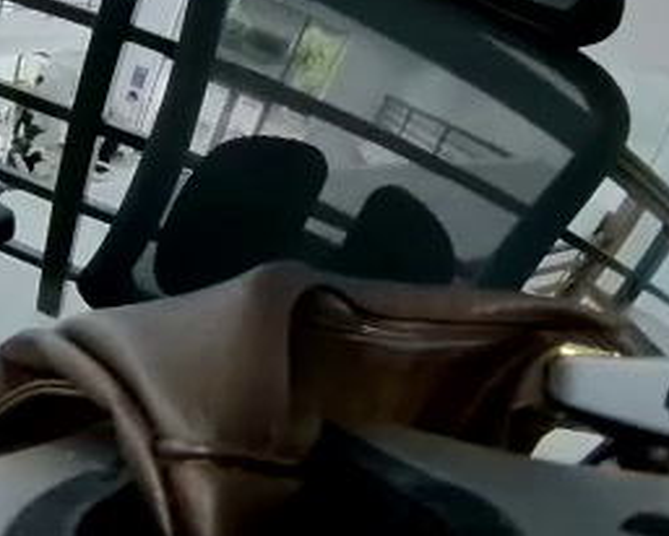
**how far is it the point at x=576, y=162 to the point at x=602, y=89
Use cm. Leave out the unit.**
9.2

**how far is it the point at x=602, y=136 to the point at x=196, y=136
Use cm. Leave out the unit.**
45.9

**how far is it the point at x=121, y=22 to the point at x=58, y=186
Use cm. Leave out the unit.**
33.2

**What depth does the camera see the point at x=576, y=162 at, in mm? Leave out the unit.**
426

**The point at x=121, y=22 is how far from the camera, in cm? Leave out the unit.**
48.8

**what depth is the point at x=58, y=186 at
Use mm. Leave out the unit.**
609

